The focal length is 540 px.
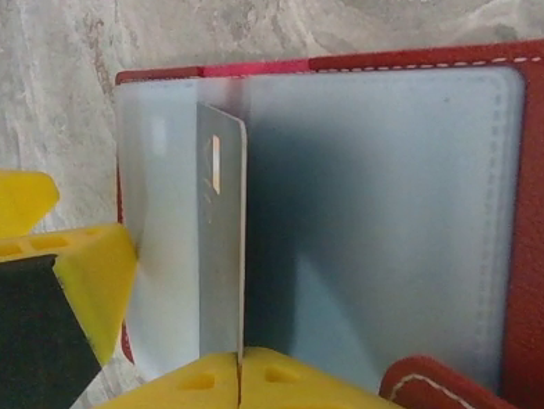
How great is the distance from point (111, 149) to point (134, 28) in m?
0.05

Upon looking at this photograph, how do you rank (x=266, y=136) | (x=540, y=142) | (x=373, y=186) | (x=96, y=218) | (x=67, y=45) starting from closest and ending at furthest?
1. (x=540, y=142)
2. (x=373, y=186)
3. (x=266, y=136)
4. (x=96, y=218)
5. (x=67, y=45)

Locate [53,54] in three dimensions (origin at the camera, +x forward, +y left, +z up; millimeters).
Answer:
(280, 118, 81)

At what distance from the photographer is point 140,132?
16.1cm

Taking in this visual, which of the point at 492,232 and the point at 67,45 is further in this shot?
the point at 67,45

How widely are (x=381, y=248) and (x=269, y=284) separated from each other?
0.03 metres

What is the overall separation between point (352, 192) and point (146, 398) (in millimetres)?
47

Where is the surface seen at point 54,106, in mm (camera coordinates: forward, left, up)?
(283, 118, 53)

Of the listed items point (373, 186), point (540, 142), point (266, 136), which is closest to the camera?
point (540, 142)

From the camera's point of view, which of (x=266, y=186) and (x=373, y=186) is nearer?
(x=373, y=186)

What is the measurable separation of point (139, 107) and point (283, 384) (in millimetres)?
107

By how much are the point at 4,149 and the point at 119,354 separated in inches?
10.59

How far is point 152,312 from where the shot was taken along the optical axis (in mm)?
162

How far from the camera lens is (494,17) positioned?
79 millimetres

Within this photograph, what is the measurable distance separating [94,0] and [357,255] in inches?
7.11

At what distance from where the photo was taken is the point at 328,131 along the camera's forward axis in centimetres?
9.8

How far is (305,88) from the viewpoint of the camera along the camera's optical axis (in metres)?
0.10

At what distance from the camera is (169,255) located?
0.15 m

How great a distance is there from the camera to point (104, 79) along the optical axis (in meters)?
0.22

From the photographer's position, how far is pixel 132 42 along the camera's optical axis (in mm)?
189

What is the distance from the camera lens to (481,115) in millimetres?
75

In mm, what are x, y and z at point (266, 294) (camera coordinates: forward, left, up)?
(120, 1, -19)
